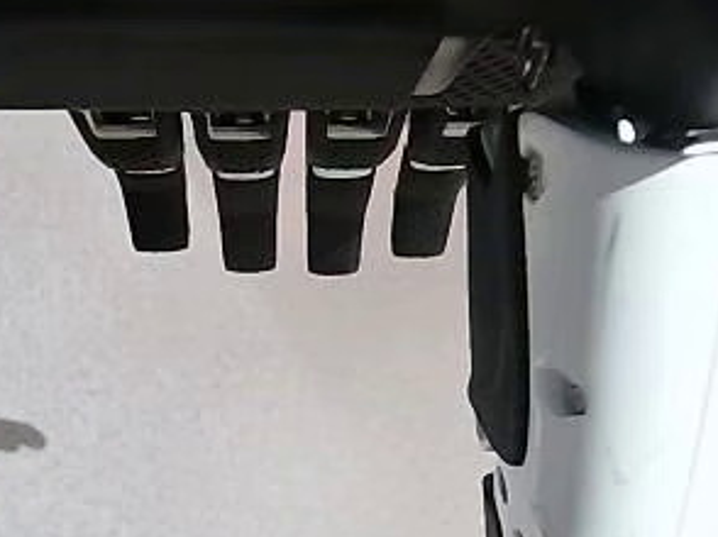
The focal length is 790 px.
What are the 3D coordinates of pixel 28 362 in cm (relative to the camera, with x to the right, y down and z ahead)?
(-26.3, 7.5, 61.4)

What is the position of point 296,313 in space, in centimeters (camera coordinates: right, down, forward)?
(-6.6, 4.9, 83.5)

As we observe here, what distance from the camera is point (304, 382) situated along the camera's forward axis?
0.804 metres

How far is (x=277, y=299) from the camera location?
2.706 feet

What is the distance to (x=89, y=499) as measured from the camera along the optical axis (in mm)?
600

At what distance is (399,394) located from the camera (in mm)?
886

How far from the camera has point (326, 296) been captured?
87.4 cm

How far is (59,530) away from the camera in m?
0.575

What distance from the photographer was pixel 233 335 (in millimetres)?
767

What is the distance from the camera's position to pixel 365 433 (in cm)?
82.7

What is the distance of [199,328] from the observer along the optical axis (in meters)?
0.742

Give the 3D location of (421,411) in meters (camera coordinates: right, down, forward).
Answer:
(0.070, 0.163, 0.895)
